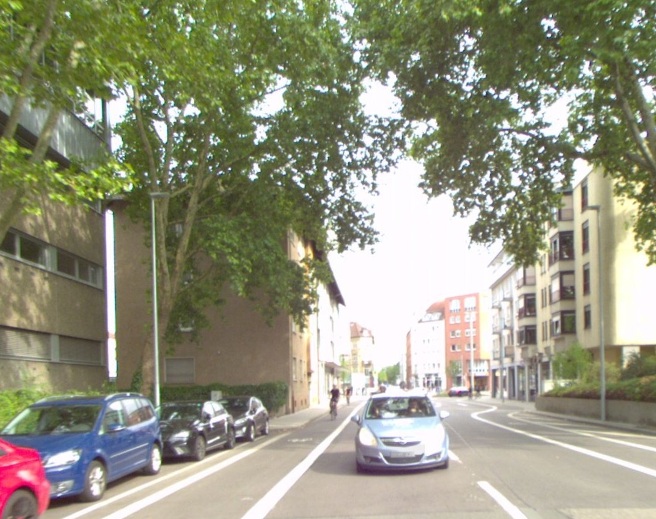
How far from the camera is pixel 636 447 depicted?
14.0 m

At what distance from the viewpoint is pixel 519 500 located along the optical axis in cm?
740

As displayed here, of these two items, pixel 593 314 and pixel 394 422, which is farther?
pixel 593 314

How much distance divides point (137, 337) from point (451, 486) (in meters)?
29.0

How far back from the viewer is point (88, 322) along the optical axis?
27798mm

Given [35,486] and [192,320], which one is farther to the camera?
[192,320]

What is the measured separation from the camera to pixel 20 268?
76.7ft

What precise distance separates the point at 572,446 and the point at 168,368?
25444 mm

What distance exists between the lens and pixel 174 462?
492 inches

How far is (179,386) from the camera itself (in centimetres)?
3369

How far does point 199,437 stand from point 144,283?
23.3 meters

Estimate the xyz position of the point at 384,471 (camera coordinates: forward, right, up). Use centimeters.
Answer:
(908, 96, -356)

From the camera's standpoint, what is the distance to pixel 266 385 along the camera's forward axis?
92.0 feet

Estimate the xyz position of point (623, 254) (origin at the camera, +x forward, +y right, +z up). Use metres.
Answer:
(32.62, 17.33, 0.27)

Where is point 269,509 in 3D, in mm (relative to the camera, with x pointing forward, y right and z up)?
(7668, -826, -3538)

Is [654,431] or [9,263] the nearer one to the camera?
[654,431]

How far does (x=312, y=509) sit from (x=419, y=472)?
3689 millimetres

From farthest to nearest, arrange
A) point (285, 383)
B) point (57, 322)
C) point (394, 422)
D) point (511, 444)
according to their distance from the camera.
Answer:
point (285, 383)
point (57, 322)
point (511, 444)
point (394, 422)

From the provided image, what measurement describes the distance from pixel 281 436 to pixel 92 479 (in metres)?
12.3

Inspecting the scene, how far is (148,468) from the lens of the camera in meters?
10.6

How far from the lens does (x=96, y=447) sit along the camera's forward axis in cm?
894

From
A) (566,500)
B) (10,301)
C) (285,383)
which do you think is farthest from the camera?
(285,383)

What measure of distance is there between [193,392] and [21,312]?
27.9 ft
